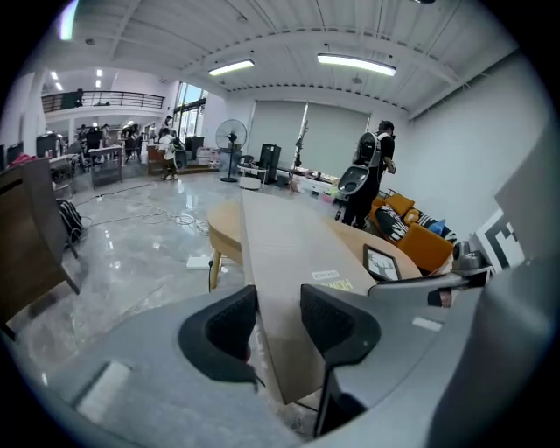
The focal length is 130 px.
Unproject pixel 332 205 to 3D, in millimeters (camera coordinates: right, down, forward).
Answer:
(1294, -424, 2956)

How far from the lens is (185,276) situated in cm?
66.1

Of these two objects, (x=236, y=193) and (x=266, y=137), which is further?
(x=266, y=137)

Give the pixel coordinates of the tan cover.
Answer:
[280,255]

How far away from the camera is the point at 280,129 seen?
347.7 cm

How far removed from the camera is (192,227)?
109.8cm

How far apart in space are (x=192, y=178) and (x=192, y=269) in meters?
2.706

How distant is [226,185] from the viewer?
8.448 ft

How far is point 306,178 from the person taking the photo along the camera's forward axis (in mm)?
3543

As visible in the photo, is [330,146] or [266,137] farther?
[266,137]

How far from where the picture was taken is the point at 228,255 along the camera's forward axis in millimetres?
472

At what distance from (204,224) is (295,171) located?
10.629ft

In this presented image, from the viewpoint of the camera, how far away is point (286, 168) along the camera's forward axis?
387.8 centimetres

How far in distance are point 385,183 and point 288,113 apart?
3251 millimetres

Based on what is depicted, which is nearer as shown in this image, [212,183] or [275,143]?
[212,183]

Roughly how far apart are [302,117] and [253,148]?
180.0cm

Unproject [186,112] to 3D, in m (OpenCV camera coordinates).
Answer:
(-4.341, -5.308, 4.455)

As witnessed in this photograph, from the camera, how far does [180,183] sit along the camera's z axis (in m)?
2.200
